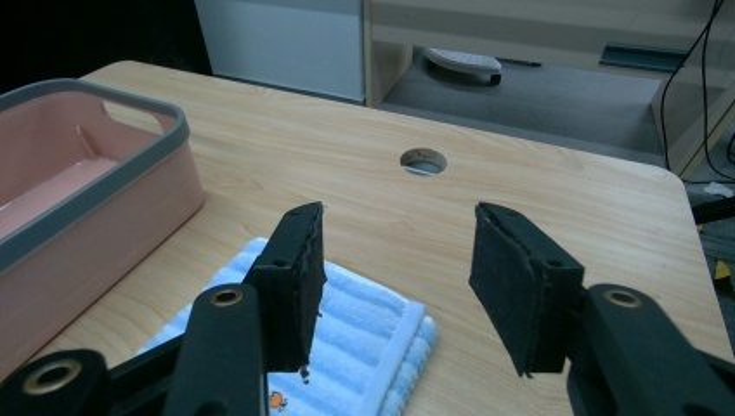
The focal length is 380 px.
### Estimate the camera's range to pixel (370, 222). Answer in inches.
13.3 inches

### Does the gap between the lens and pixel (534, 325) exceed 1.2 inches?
yes

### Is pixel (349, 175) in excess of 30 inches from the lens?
no

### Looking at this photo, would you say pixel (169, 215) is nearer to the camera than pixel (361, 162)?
yes

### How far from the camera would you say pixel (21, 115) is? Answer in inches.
13.8 inches

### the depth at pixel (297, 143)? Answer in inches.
17.1 inches

